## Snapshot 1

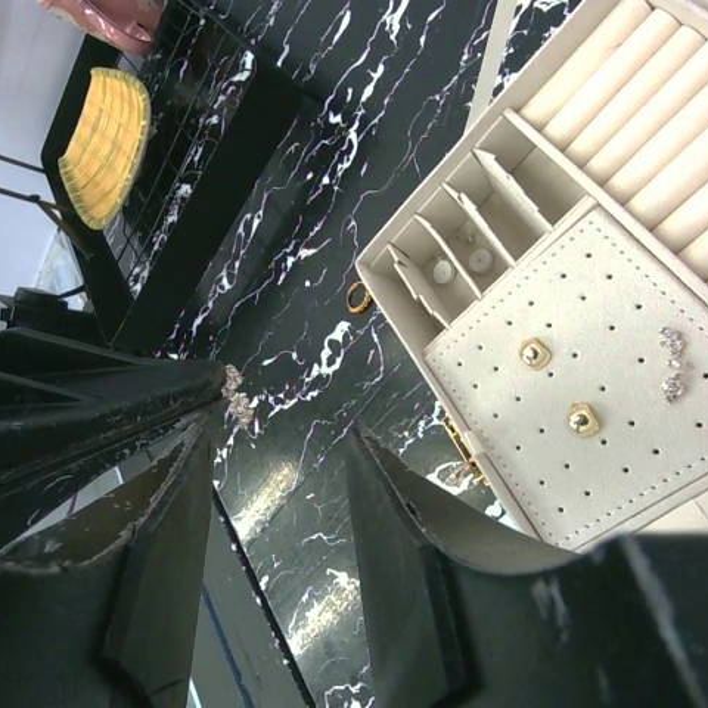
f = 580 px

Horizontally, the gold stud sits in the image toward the right.
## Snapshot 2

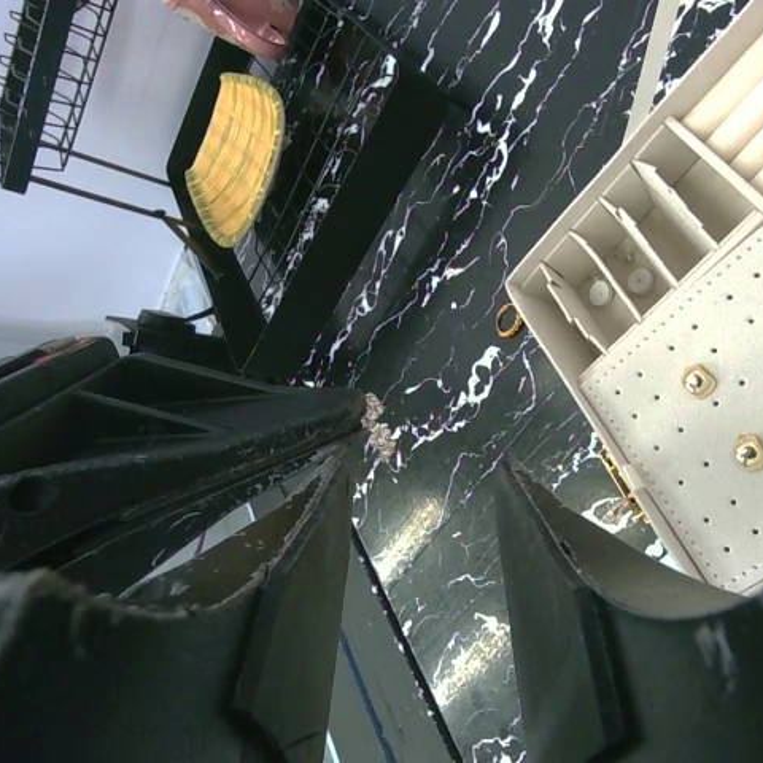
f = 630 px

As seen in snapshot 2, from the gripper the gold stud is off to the right.
